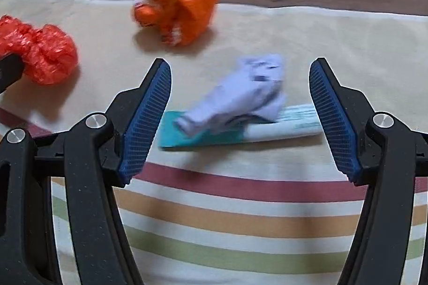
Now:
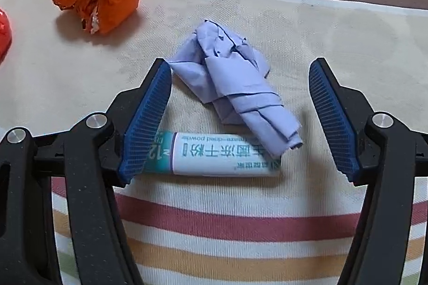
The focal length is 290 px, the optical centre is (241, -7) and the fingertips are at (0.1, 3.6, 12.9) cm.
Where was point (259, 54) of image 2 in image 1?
[310, 57]
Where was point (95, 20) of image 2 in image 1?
[176, 34]
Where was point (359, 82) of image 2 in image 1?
[390, 77]
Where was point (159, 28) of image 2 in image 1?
[229, 40]
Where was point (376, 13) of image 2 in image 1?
[401, 21]
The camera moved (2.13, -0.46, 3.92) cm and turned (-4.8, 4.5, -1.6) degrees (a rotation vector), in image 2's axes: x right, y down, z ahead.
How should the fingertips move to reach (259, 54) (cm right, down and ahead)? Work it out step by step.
In image 1: (310, 57)
Lens distortion: too large to triangulate
Depth by eye ≈ 13.5 cm
Right of the camera = (x - centre x) · depth / focal length = (259 - 241) · 13.5 / 290 = 0.8 cm
Down from the camera = (y - centre y) · depth / focal length = (54 - (-7)) · 13.5 / 290 = 2.8 cm
From the fingertips = (right, down, depth) - fingertips = (0.8, 2.8, 13.5) - (0.1, 3.6, 12.9) = (0.7, -0.8, 0.6) cm
Is that point where the fingertips would close? maybe
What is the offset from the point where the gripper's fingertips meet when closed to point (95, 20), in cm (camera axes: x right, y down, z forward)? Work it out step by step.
In image 1: (176, 34)
Lens distortion: too large to triangulate
Depth by eye ≈ 14.1 cm
Right of the camera ≈ -7.8 cm
Down from the camera ≈ 1.5 cm
From the fingertips = (right, down, depth) - fingertips = (-7.8, 1.5, 14.1) - (0.1, 3.6, 12.9) = (-7.9, -2.1, 1.2) cm
Is that point where the fingertips would close? no
